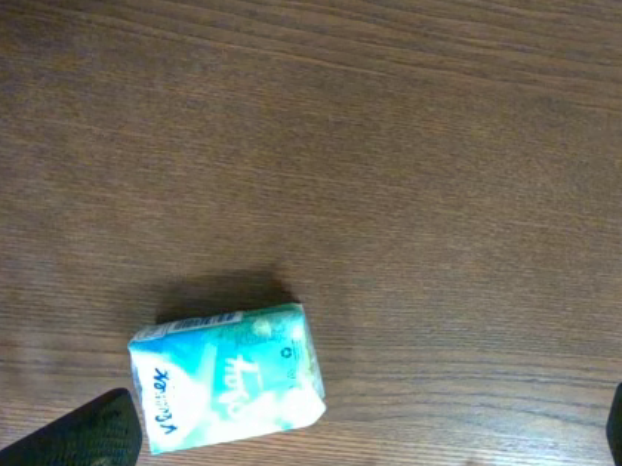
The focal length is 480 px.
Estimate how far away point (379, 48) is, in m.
0.226
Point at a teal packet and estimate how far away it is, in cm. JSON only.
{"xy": [225, 370], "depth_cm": 20.1}
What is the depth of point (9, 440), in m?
0.223
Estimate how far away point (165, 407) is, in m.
0.200
